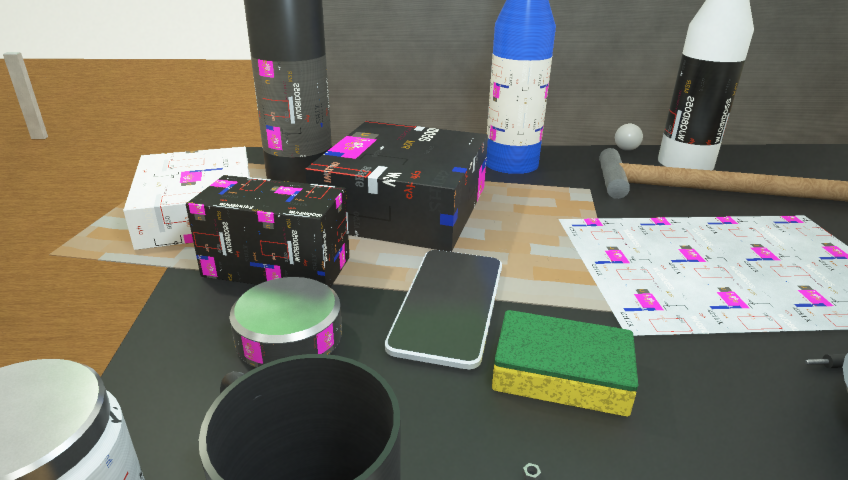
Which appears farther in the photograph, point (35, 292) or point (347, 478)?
point (35, 292)

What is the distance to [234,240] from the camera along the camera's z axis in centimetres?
50.8

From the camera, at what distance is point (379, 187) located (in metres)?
0.573

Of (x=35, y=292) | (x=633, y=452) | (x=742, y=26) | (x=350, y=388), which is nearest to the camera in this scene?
(x=350, y=388)

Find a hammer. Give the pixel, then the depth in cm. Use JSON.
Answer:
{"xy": [714, 180], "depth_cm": 72.0}

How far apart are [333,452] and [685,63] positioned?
2.211 ft

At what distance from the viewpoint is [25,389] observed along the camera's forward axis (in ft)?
0.866

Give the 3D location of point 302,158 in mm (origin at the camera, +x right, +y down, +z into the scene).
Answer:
(-150, -101, 703)

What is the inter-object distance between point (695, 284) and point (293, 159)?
471 millimetres

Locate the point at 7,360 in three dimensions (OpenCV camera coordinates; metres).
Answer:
(-1.127, 0.326, 1.538)

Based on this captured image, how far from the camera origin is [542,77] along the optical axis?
0.717m

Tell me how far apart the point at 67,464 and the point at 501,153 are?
0.621 metres

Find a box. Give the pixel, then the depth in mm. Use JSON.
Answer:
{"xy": [172, 189], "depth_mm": 598}

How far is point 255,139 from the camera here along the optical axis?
308.5 centimetres

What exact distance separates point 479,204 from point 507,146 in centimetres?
11.7

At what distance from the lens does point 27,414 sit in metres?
0.251

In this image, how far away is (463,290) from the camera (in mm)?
512

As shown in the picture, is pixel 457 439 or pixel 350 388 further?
pixel 457 439

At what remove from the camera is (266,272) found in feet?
1.699
